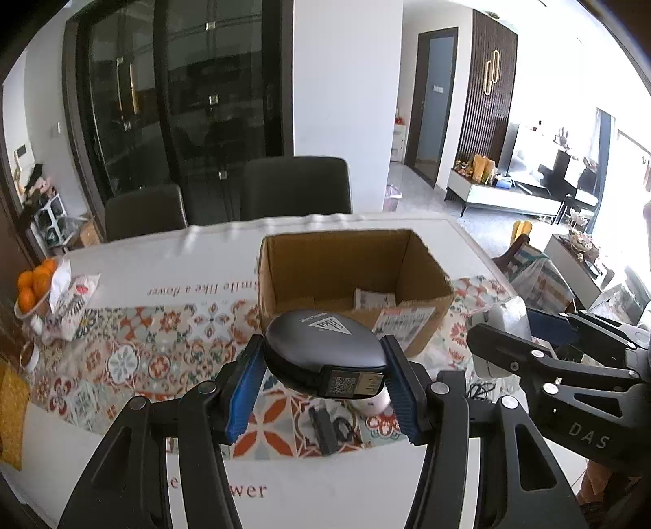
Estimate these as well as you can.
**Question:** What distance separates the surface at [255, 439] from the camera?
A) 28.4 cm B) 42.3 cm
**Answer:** A

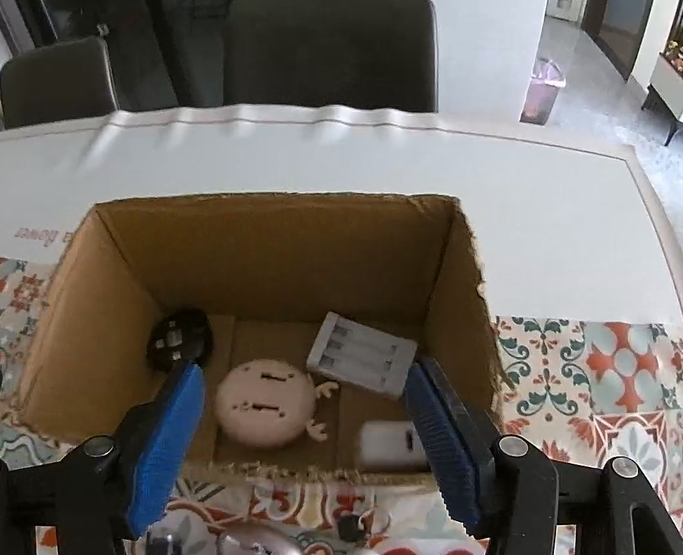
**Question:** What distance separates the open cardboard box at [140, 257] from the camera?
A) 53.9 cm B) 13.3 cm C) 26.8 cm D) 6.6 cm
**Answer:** C

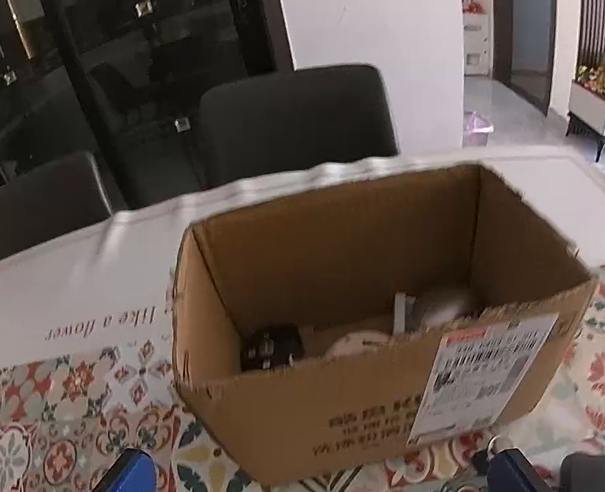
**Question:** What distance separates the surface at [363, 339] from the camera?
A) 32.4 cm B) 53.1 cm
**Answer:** A

